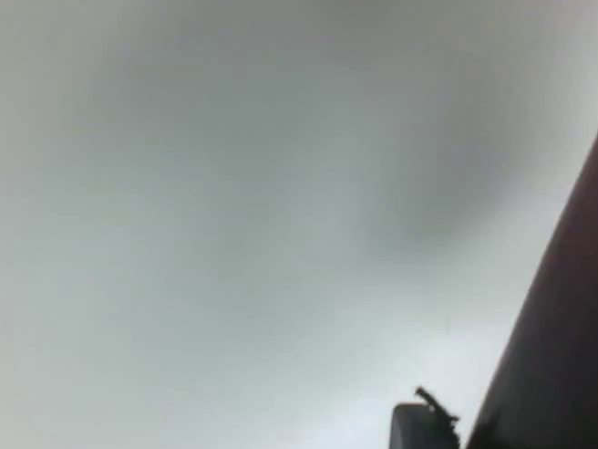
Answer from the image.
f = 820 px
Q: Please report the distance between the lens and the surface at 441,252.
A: Approximately 6.6 inches
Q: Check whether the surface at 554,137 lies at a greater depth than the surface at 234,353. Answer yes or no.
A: No
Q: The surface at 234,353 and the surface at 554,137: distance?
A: Approximately 3.2 inches
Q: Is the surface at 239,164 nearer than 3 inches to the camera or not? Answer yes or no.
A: No
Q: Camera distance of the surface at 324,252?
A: Approximately 6.7 inches
